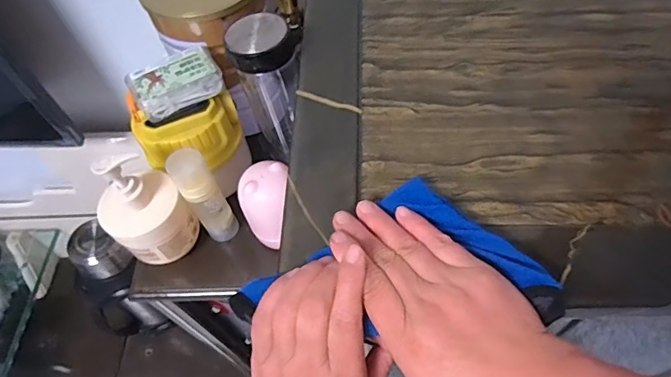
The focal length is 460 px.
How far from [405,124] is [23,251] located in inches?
42.43

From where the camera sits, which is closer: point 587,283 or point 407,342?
point 407,342

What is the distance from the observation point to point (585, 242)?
33.8 cm

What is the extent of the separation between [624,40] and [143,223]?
51.9 cm

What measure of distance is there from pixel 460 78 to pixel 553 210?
159 mm

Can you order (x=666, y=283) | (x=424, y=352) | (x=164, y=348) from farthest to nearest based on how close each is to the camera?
(x=164, y=348) > (x=666, y=283) > (x=424, y=352)

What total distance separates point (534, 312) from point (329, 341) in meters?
0.137

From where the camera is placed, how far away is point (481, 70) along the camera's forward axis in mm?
446

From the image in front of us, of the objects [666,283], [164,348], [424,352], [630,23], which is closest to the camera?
[424,352]

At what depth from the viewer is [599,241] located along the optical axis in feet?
1.111

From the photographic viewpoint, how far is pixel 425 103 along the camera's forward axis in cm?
42.7

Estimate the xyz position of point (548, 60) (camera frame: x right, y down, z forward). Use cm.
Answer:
(21.4, -12.9, 45.0)

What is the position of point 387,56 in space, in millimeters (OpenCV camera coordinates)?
(53, -134, 466)

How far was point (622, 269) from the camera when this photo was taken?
1.078ft

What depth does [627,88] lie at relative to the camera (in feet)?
1.385

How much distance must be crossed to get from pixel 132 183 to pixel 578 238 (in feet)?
1.283

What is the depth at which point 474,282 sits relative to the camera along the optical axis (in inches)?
11.48

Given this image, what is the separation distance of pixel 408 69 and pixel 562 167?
17.3cm

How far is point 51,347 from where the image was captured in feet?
4.556

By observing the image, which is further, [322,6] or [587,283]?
[322,6]

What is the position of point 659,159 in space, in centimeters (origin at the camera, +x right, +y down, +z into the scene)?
(27.7, -2.5, 37.5)

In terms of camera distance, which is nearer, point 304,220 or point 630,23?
point 304,220

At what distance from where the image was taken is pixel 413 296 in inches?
11.58
